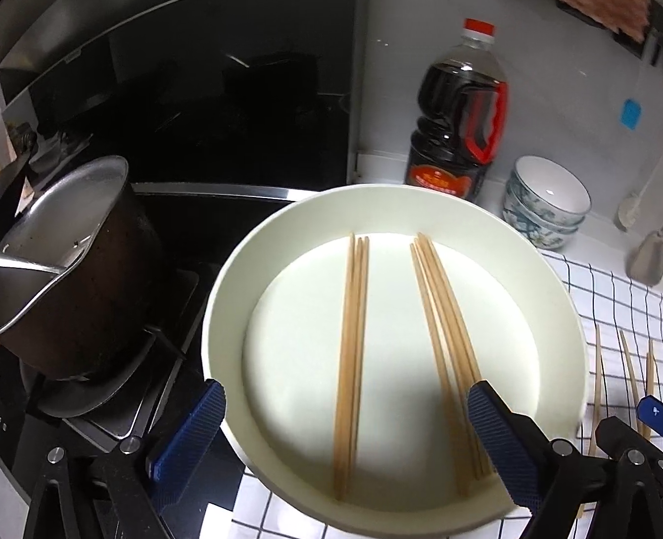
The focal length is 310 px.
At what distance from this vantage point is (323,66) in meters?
0.271

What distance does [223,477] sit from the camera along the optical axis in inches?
7.10

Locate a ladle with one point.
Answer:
[9,261]

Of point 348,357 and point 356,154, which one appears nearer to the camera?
point 348,357

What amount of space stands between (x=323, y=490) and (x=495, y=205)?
1.348 ft

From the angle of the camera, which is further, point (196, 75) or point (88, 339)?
point (196, 75)

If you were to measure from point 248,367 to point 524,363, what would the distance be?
9.45 inches

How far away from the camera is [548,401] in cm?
18.3

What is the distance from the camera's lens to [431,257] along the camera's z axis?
29.3cm

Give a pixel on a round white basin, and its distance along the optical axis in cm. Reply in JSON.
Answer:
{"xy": [219, 303], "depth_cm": 20.4}

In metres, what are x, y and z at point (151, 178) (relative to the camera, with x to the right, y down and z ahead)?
(-0.309, -0.161, 0.439)

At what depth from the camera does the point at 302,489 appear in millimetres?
149

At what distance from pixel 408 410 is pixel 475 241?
182 mm

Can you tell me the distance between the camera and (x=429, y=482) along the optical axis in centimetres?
16.5

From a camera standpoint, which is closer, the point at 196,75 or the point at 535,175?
the point at 196,75

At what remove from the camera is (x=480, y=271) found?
290mm

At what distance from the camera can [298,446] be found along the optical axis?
0.604 feet

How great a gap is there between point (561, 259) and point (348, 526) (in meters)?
0.393

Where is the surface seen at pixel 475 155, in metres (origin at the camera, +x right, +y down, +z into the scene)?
(0.154, -0.129, 0.289)
